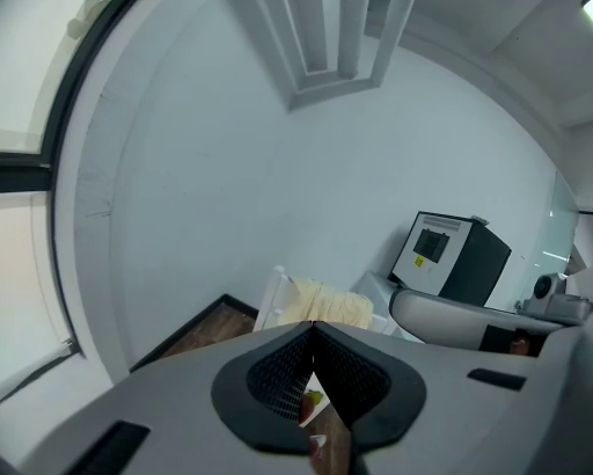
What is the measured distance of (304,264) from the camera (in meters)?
1.218

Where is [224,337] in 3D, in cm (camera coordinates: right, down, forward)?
(-51.4, 69.9, 109.6)

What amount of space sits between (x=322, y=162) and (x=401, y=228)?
0.691 meters

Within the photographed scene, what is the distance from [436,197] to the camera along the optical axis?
37.90 inches

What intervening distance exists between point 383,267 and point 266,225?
2.847 ft

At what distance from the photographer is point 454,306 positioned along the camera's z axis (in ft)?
0.199

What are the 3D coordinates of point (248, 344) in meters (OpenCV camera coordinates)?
(-0.024, 0.052, 0.077)

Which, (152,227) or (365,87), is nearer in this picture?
(152,227)

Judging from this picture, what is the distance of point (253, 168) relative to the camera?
101.5 centimetres

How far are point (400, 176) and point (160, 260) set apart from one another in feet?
4.535

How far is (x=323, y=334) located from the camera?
9.2cm

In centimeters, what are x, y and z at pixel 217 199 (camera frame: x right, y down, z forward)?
(-40.0, -18.8, 83.7)

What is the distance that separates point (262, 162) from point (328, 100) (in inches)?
25.55

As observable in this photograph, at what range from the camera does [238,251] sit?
1.296 m

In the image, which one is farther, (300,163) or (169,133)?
(300,163)

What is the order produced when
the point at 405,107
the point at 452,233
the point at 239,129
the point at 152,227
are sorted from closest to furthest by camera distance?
the point at 152,227 < the point at 452,233 < the point at 239,129 < the point at 405,107

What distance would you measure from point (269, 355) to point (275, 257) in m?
1.194

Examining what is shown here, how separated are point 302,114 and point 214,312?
162.0 centimetres

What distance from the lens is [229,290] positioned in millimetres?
1366

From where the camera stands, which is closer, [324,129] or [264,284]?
[324,129]

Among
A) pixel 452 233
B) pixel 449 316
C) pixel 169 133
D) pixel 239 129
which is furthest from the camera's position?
pixel 239 129

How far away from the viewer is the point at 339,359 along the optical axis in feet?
0.251

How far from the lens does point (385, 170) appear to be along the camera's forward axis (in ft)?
3.333
